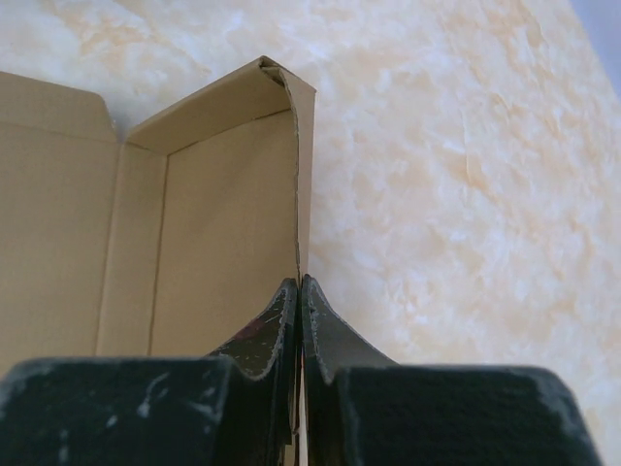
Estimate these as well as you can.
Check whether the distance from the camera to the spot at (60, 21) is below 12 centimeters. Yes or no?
no
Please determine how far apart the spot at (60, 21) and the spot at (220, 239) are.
20.7 centimeters
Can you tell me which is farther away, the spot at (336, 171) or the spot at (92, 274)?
the spot at (336, 171)
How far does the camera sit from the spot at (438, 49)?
36.4 centimeters
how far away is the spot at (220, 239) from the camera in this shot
20.0 centimeters
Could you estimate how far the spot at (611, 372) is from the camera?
36.5 centimeters
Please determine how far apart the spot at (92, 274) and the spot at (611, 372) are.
45.7 centimeters
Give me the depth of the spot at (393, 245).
31.4 centimeters
